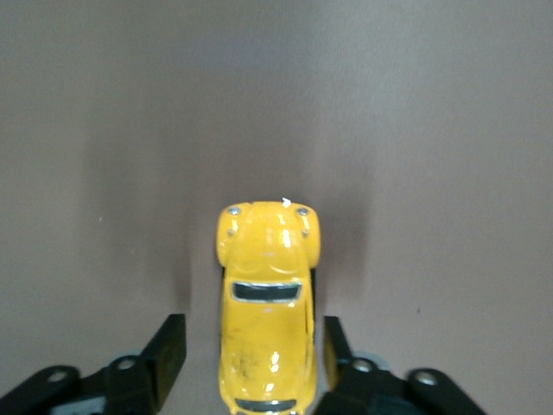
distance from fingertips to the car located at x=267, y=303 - 3.5 centimetres.
